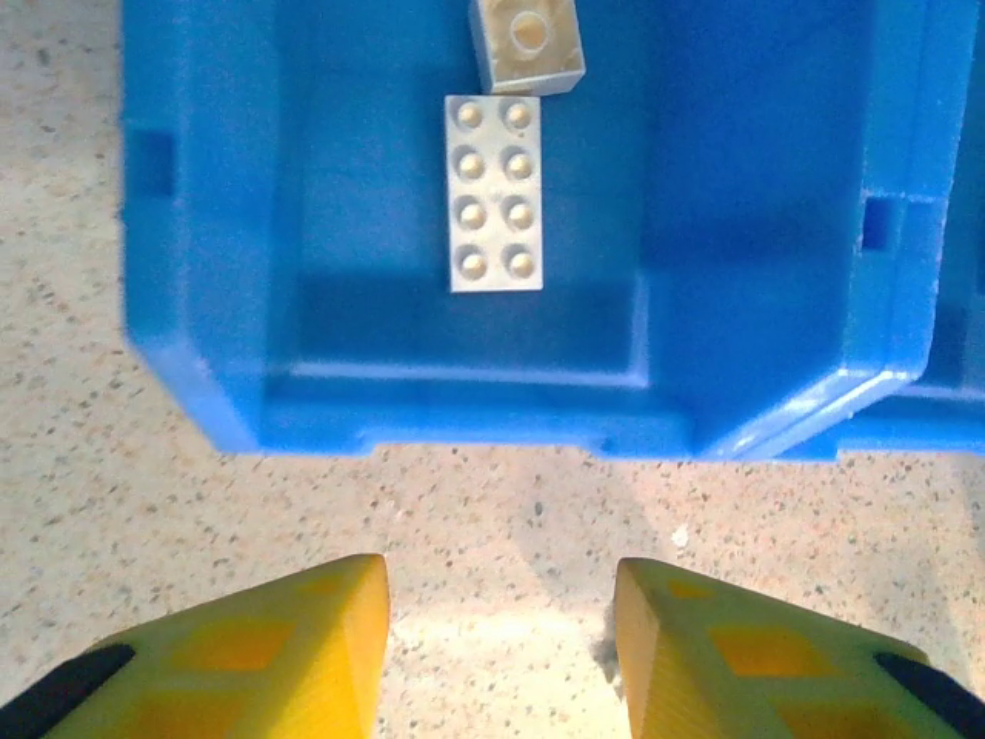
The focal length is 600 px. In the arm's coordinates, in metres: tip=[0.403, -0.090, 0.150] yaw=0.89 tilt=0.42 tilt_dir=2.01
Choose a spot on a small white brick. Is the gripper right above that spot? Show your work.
Small white brick: at (527, 43)
Going straight down, the gripper lands at: (434, 425)
Offset right in the image ≈ 0.029 m
Offset up in the image ≈ 0.131 m
Image right, in the arm's axes = (cos(yaw), sin(yaw)) = (cos(0.89), sin(0.89)) = (0.629, 0.777)
Image up, in the arm's axes = (-sin(yaw), cos(yaw)) = (-0.777, 0.629)
Move = offset right · image right + offset up · image up = 0.029 · (0.629, 0.777) + 0.131 · (-0.777, 0.629) = (-0.084, 0.105) m
Target = tip + move = (0.403, -0.090) + (-0.084, 0.105) = (0.319, 0.015) m
Distance to move = √((-0.084)² + 0.105²) = 0.134 m
Lined up (within 0.02 m)? 0.134 ≥ 0.02, so no
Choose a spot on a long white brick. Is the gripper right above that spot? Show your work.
Long white brick: at (493, 191)
Going straight down, the gripper lands at: (434, 425)
Offset right in the image ≈ 0.019 m
Offset up in the image ≈ 0.083 m
Image right, in the arm's axes = (cos(yaw), sin(yaw)) = (cos(0.89), sin(0.89)) = (0.629, 0.777)
Image up, in the arm's axes = (-sin(yaw), cos(yaw)) = (-0.777, 0.629)
Move = offset right · image right + offset up · image up = 0.019 · (0.629, 0.777) + 0.083 · (-0.777, 0.629) = (-0.053, 0.067) m
Target = tip + move = (0.403, -0.090) + (-0.053, 0.067) = (0.350, -0.023) m
Distance to move = √((-0.053)² + 0.067²) = 0.085 m
Lined up (within 0.02 m)? 0.085 ≥ 0.02, so no
